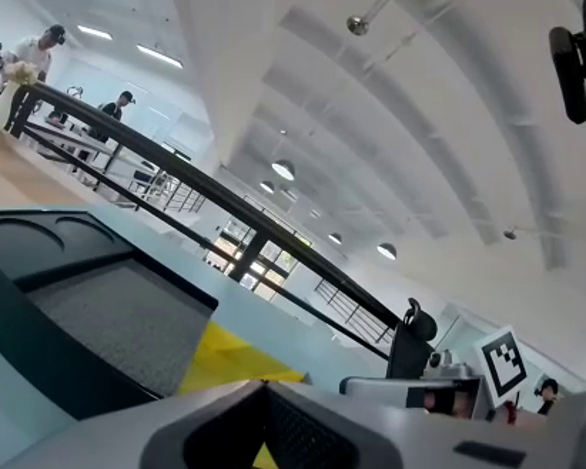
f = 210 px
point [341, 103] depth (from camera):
144.0 inches
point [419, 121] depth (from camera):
124.2 inches
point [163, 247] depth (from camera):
21.7 inches
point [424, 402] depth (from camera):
5.6 inches
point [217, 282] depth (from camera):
23.2 inches
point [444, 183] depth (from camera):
149.4 inches
